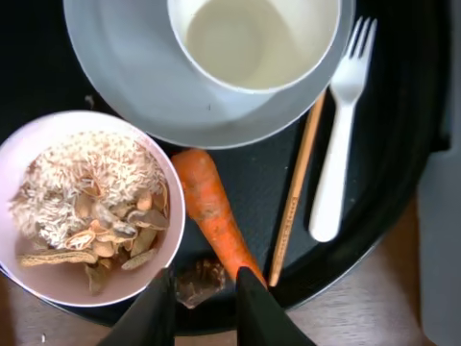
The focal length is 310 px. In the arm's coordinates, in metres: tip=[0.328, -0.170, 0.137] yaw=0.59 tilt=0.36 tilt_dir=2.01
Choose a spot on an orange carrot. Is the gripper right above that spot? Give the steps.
Orange carrot: at (217, 213)
Spot straight below the gripper: (196, 206)
Gap right in the picture ≈ 0.014 m
Gap up in the picture ≈ -0.006 m
Picture right, in the arm's axes = (cos(yaw), sin(yaw)) = (cos(0.59), sin(0.59)) = (0.831, 0.556)
Picture up, in the arm's axes = (-sin(yaw), cos(yaw)) = (-0.556, 0.831)
Move = gap right * picture right + gap up * picture up = 0.014 * (0.831, 0.556) + (-0.006) * (-0.556, 0.831) = (0.015, 0.003) m
New position = tip + move = (0.328, -0.170) + (0.015, 0.003) = (0.343, -0.167) m
Length of the move = sqrt(0.015^2 + 0.003^2) = 0.015 m
Lined up (within 0.02 m)? 0.015 < 0.02, so yes
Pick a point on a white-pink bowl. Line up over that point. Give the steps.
White-pink bowl: at (83, 208)
Spot straight below the gripper: (196, 206)
Gap right in the picture ≈ -0.074 m
Gap up in the picture ≈ -0.001 m
Picture right, in the arm's axes = (cos(yaw), sin(yaw)) = (cos(0.59), sin(0.59)) = (0.831, 0.556)
Picture up, in the arm's axes = (-sin(yaw), cos(yaw)) = (-0.556, 0.831)
Move = gap right * picture right + gap up * picture up = -0.074 * (0.831, 0.556) + (-0.001) * (-0.556, 0.831) = (-0.061, -0.042) m
New position = tip + move = (0.328, -0.170) + (-0.061, -0.042) = (0.267, -0.212) m
Length of the move = sqrt((-0.061)^2 + (-0.042)^2) = 0.074 m
Lined up before moving (within 0.02 m)? 0.074 >= 0.02, so no
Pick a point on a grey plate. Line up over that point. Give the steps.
Grey plate: at (131, 91)
Spot straight below the gripper: (196, 206)
Gap right in the picture ≈ -0.046 m
Gap up in the picture ≈ 0.078 m
Picture right, in the arm's axes = (cos(yaw), sin(yaw)) = (cos(0.59), sin(0.59)) = (0.831, 0.556)
Picture up, in the arm's axes = (-sin(yaw), cos(yaw)) = (-0.556, 0.831)
Move = gap right * picture right + gap up * picture up = -0.046 * (0.831, 0.556) + 0.078 * (-0.556, 0.831) = (-0.082, 0.039) m
New position = tip + move = (0.328, -0.170) + (-0.082, 0.039) = (0.246, -0.131) m
Length of the move = sqrt((-0.082)^2 + 0.039^2) = 0.091 m
Lined up before moving (within 0.02 m)? 0.091 >= 0.02, so no
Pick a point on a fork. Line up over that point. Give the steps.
Fork: at (337, 144)
Spot straight below the gripper: (196, 206)
Gap right in the picture ≈ 0.104 m
Gap up in the picture ≈ 0.041 m
Picture right, in the arm's axes = (cos(yaw), sin(yaw)) = (cos(0.59), sin(0.59)) = (0.831, 0.556)
Picture up, in the arm's axes = (-sin(yaw), cos(yaw)) = (-0.556, 0.831)
Move = gap right * picture right + gap up * picture up = 0.104 * (0.831, 0.556) + 0.041 * (-0.556, 0.831) = (0.064, 0.092) m
New position = tip + move = (0.328, -0.170) + (0.064, 0.092) = (0.392, -0.078) m
Length of the move = sqrt(0.064^2 + 0.092^2) = 0.112 m
Lined up before moving (within 0.02 m)? 0.112 >= 0.02, so no
